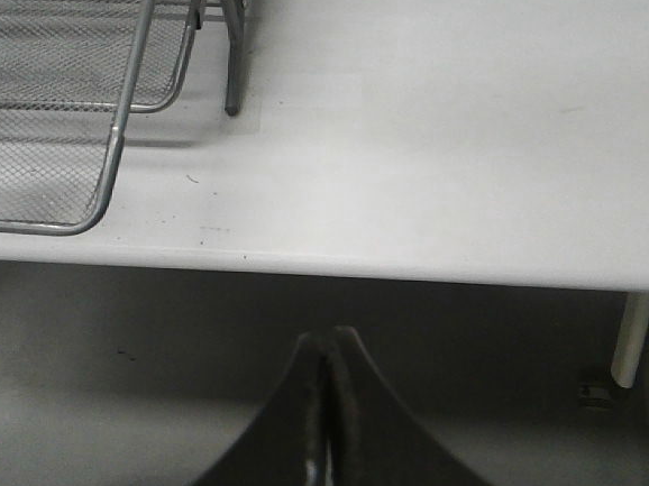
Operator: What distance separates the rack @ (113, 158) from the camera in inches? Reply in plain English.
Robot: That's 10.6 inches.
Operator: Order the spot at (21, 21) and the spot at (55, 428) by distance to the camera: which is closest? Reply in plain English.
Robot: The spot at (21, 21) is nearer the lens.
Operator: I wonder if the spot at (162, 425) is further away from the camera than the spot at (182, 244). (yes/no)
Robot: Yes.
Operator: Estimate the distance that separates the spot at (316, 246) and the rack @ (113, 158). Use inches. Reply in plain English.
Robot: Best guess: 5.8 inches.
Operator: How far is the spot at (358, 377) from me, looking through this camera in inches? Reply in plain English.
Robot: 3.6 inches from the camera.
Operator: What's the depth to the spot at (316, 246) in inches? Reply in plain English.
Robot: About 14.6 inches.
